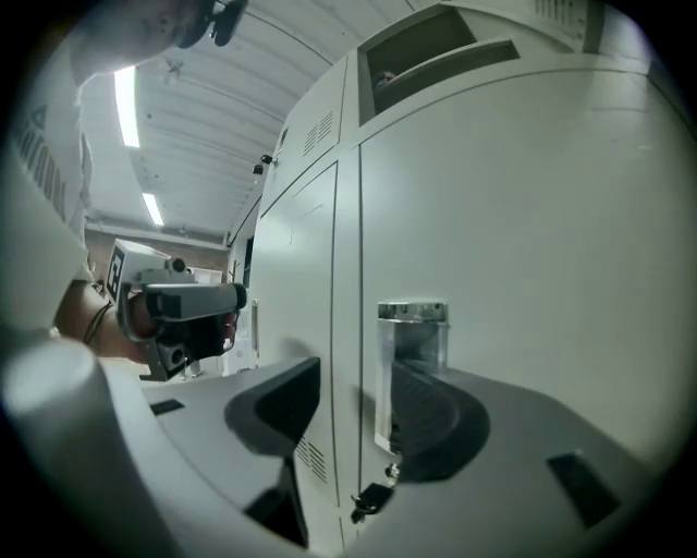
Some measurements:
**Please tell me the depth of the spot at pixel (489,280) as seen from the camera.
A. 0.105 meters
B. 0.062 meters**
B.

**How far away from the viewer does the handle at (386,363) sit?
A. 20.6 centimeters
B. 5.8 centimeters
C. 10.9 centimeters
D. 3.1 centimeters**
C.

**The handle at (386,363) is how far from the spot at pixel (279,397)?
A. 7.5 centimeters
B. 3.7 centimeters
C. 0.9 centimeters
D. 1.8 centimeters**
A.

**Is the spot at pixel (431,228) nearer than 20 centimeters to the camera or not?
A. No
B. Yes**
B.

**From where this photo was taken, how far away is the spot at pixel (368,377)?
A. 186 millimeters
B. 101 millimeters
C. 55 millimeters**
B.

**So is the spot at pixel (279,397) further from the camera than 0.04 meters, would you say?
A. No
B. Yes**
B.

